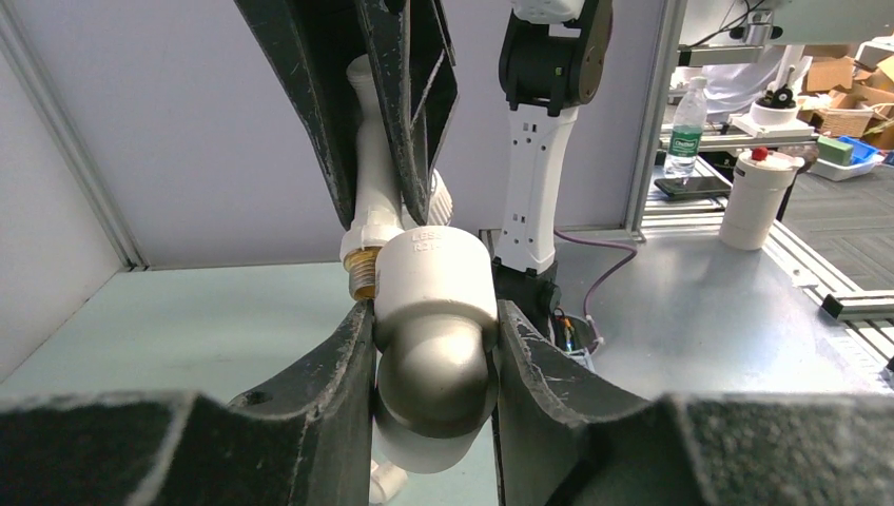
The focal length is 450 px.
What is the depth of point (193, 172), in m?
0.852
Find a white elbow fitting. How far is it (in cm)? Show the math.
Location: (435, 299)
Edge pixels: (435, 227), (435, 471)
Size in the image = 471 − 227 = 244 px
Physical size ≈ 7.0 cm
Depth = focal length × physical size ÷ size in the image = 450 × 7.0 ÷ 244 = 12.9 cm
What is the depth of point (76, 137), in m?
0.803
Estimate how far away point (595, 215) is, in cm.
90.9
